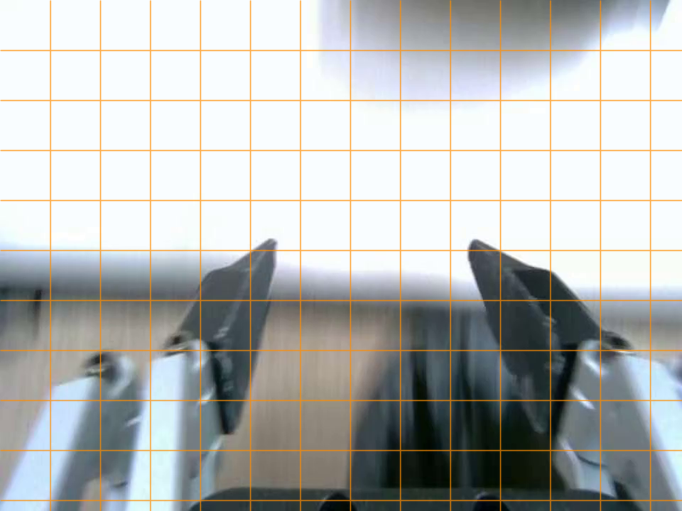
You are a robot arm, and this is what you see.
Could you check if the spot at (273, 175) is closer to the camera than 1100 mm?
Yep
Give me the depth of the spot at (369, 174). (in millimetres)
461
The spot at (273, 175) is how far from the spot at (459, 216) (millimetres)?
275
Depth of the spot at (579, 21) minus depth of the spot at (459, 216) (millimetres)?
-138
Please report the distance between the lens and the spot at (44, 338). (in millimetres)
495
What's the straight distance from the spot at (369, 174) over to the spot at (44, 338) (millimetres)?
497
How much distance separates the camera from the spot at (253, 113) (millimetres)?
398
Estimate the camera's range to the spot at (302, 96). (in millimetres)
393
